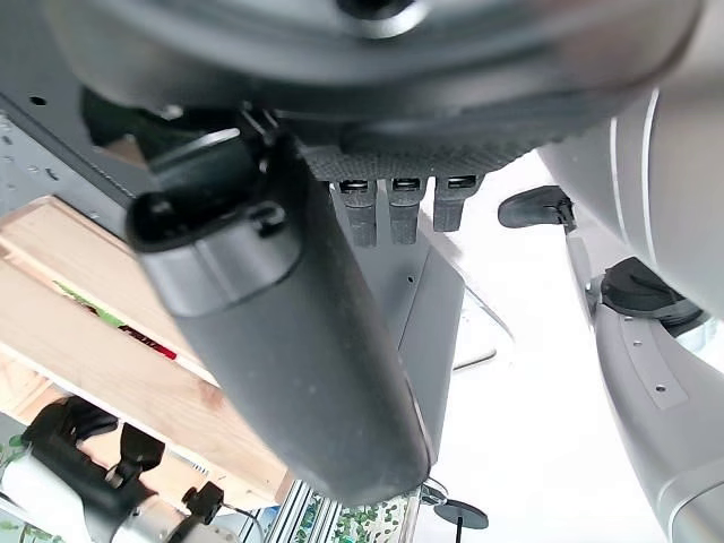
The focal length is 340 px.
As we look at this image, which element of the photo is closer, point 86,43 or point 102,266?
point 86,43

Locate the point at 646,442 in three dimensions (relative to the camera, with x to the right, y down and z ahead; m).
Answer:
(0.205, 0.118, 0.246)

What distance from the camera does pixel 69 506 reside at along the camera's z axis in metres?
0.301

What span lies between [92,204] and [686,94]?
0.464m

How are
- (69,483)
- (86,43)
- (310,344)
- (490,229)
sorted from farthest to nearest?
(490,229), (69,483), (310,344), (86,43)

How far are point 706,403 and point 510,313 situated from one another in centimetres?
54.8

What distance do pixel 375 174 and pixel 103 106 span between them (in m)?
0.058

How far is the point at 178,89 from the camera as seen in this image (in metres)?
0.061

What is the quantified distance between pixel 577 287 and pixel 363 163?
413 mm

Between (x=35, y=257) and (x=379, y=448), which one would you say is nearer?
(x=379, y=448)

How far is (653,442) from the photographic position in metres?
0.243

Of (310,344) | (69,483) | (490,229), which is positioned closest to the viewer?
(310,344)

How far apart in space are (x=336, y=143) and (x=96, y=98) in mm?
46

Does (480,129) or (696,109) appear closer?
(480,129)

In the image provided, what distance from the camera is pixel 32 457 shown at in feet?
0.988

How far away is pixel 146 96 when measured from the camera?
0.202ft

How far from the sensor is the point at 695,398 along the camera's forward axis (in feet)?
0.826

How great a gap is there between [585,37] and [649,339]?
351mm

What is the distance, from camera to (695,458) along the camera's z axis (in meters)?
0.220

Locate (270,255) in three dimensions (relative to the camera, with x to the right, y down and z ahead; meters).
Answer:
(-0.020, -0.006, 0.075)

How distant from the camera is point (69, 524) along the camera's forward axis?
0.990 ft

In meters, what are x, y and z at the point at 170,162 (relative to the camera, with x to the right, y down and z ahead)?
(-0.038, -0.024, 0.069)

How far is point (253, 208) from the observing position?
0.071 metres
